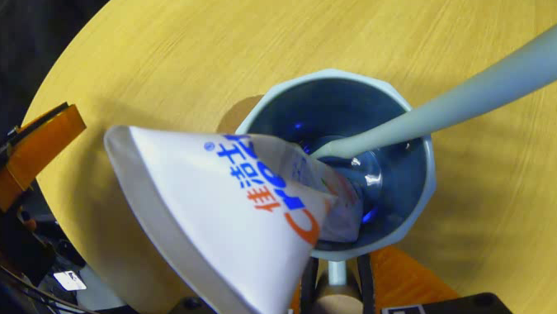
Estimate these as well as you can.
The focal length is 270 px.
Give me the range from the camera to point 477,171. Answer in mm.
Roughly 160 mm

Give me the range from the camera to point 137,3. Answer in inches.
Roughly 12 in

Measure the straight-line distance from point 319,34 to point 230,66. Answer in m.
Roughly 0.09 m

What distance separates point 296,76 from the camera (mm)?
Roughly 215 mm

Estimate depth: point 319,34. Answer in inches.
Roughly 9 in

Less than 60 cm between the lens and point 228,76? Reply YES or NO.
YES

